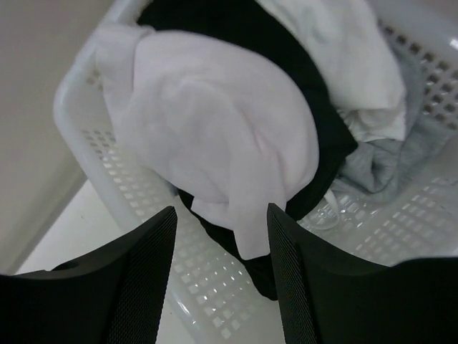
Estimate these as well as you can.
1. If this photo were printed on thin paper and viewed from the back against a light, which side would the small grey cloth at (376, 172) be on, right or left?
Left
2. Does moving the small grey cloth at (376, 172) to the image centre require increasing its x-coordinate?
No
